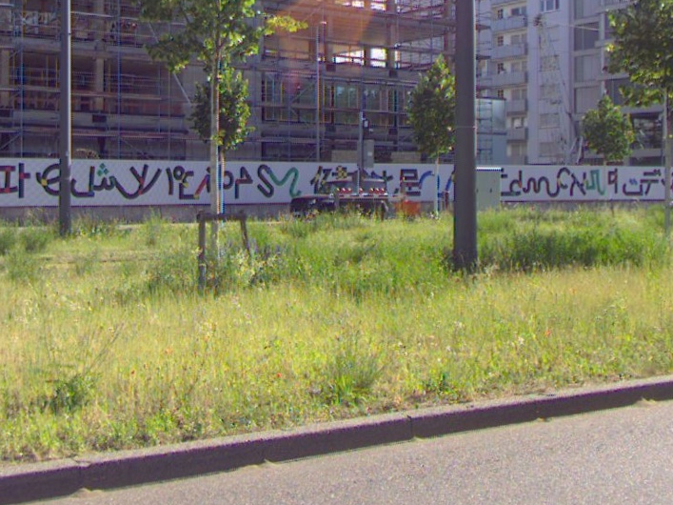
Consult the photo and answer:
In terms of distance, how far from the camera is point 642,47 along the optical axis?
705 inches

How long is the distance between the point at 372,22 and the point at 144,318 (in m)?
59.3

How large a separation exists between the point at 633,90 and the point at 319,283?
427 inches

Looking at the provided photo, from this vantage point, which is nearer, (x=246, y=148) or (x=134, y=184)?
(x=134, y=184)

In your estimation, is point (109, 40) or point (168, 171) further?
point (109, 40)

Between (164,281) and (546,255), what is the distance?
5602mm

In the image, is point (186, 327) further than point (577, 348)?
Yes

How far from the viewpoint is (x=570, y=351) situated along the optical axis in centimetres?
762

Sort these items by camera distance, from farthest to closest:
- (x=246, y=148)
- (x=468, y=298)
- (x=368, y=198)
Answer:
1. (x=246, y=148)
2. (x=368, y=198)
3. (x=468, y=298)

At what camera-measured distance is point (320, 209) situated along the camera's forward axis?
3562 cm

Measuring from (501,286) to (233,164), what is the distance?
36.9 m

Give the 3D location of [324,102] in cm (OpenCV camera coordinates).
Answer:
(-90, -907, 5930)

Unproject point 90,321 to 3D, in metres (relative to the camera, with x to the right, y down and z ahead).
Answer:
(-2.21, 0.61, 8.26)

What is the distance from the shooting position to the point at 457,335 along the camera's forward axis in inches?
283

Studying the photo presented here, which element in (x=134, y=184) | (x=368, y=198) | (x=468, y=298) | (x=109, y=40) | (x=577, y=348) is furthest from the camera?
(x=109, y=40)

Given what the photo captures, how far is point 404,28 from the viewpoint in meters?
62.3

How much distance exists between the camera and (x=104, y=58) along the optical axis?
52936 millimetres

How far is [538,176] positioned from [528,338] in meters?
52.0

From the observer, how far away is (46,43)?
4629 centimetres

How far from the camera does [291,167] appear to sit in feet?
160

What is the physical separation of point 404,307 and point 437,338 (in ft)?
5.57

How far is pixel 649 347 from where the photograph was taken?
25.2 ft

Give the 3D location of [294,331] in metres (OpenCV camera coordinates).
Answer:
(-0.38, 0.63, 7.99)
